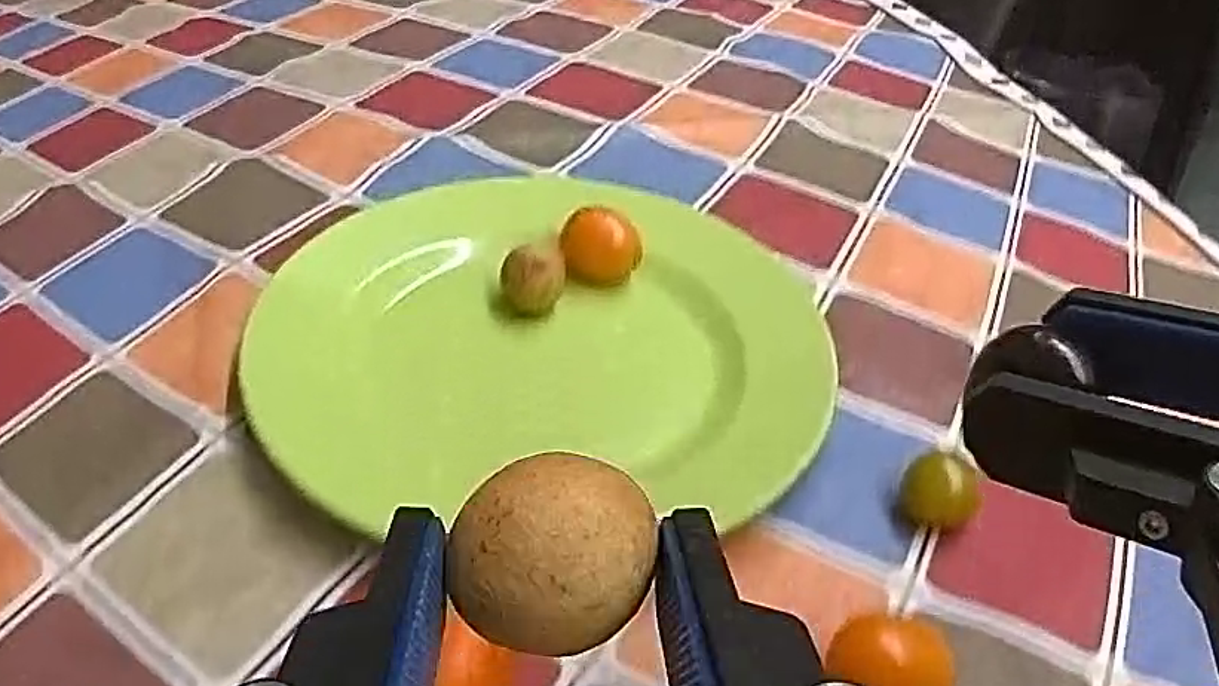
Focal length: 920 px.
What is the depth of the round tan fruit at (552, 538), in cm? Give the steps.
Actual span ≈ 2.6 cm
Edges: (535, 655), (566, 451)
Span in the image = sqrt((566 - 535)^2 + (655 - 451)^2) = 206 px
Distance from the camera = focal length * actual span / span in the image = 920 * 2.6 / 206 = 11.6 cm
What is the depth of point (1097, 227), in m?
0.46
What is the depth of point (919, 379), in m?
0.35
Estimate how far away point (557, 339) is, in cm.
35.4
